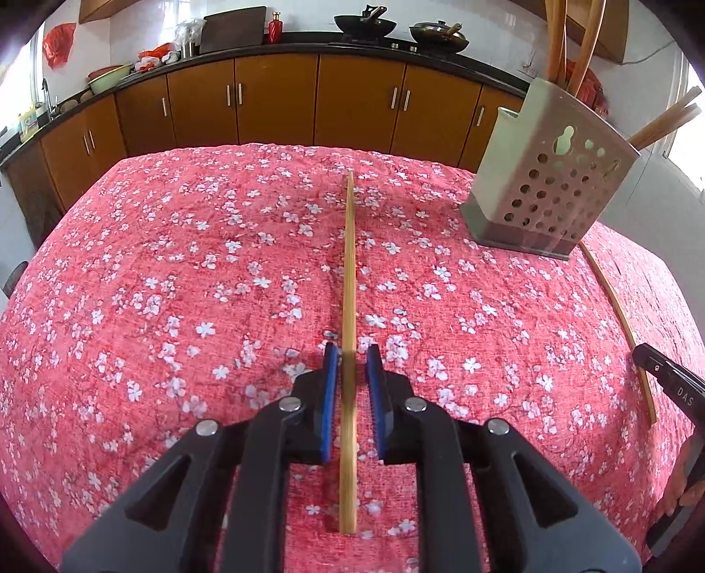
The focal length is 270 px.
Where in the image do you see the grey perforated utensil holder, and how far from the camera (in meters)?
(547, 194), 0.160 meters

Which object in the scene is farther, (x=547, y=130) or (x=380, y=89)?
(x=380, y=89)

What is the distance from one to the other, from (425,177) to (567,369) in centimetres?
22.7

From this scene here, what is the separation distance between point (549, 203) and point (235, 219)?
0.249 metres

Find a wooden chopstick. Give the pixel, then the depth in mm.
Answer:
(349, 273), 160 mm

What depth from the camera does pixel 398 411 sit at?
0.077 metres

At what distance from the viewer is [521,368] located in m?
0.135

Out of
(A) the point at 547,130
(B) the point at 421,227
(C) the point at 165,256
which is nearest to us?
(A) the point at 547,130

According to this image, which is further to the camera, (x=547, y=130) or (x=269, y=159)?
(x=269, y=159)

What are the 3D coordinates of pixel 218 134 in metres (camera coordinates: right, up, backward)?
(-0.665, 0.766, -1.079)

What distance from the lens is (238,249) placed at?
169 mm

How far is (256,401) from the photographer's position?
0.111 meters

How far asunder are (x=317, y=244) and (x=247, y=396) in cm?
10.8

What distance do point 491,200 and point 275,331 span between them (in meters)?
0.181

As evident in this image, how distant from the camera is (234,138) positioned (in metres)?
1.109

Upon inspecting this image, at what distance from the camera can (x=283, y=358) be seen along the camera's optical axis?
127 mm

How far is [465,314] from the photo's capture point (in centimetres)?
15.7

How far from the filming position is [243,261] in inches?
6.42

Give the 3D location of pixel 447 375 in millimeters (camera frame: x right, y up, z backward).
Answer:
(50, -46, -130)
